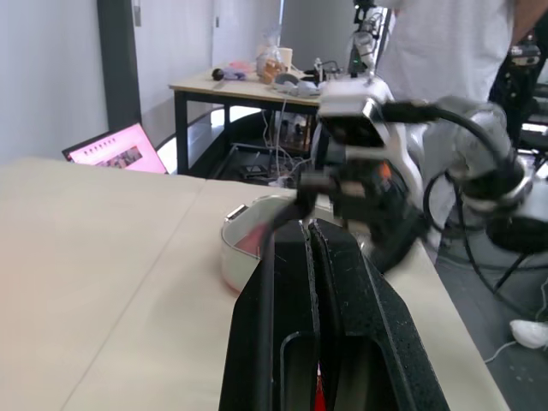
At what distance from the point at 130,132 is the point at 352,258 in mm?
1072

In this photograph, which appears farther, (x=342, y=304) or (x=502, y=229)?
(x=502, y=229)

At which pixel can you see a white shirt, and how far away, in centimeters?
[445,43], 92.4 centimeters

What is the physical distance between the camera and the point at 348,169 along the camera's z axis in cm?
24.7

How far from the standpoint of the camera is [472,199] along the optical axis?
0.322 metres

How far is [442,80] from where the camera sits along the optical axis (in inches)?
36.81

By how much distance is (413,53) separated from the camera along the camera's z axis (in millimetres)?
942

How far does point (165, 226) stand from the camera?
0.519 m

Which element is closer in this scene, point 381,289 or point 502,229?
point 381,289

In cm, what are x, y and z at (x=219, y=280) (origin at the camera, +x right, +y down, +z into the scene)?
(-7.2, 9.5, 42.1)

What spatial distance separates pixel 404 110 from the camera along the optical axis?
0.213 m

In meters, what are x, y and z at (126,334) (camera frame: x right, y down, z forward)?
(-0.153, 0.132, 0.339)

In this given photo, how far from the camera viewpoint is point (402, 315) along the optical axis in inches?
2.48

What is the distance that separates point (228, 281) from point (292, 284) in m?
0.349

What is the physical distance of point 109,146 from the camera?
929mm

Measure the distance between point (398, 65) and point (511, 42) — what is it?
0.311 meters

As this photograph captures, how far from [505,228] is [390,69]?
0.769 metres

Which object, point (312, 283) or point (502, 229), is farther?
point (502, 229)
